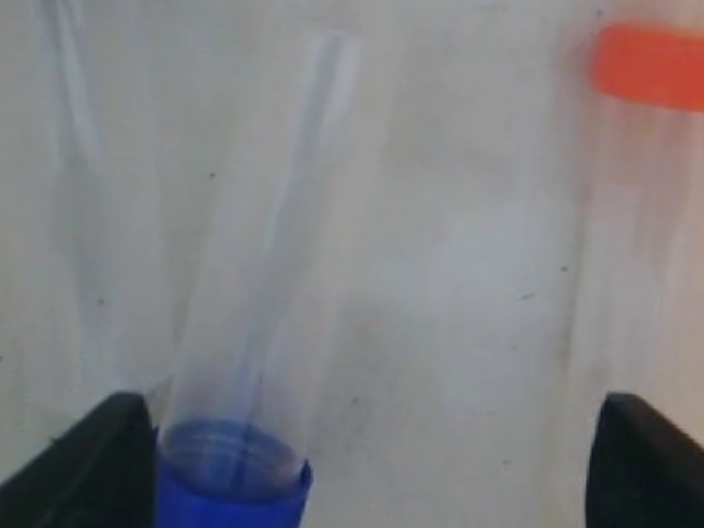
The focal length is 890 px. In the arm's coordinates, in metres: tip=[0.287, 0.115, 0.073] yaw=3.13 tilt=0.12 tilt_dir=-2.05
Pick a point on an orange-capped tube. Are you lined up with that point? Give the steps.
Orange-capped tube: at (692, 68)
Going straight down, the gripper lands at: (355, 284)
Offset right in the picture: about 0.060 m
Offset up in the picture: about 0.049 m
Picture right, in the arm's axes = (cos(yaw), sin(yaw)) = (cos(3.13), sin(3.13)) = (-1.000, 0.012)
Picture up, in the arm's axes = (-sin(yaw), cos(yaw)) = (-0.012, -1.000)
Move = offset right * picture right + offset up * picture up = 0.060 * (-1.000, 0.012) + 0.049 * (-0.012, -1.000) = (-0.061, -0.048) m
Goal = tip + move = (0.287, 0.115) + (-0.061, -0.048) = (0.226, 0.067) m
Distance to move = sqrt((-0.061)^2 + (-0.048)^2) = 0.078 m
Lined up (within 0.02 m)? 0.078 >= 0.02, so no
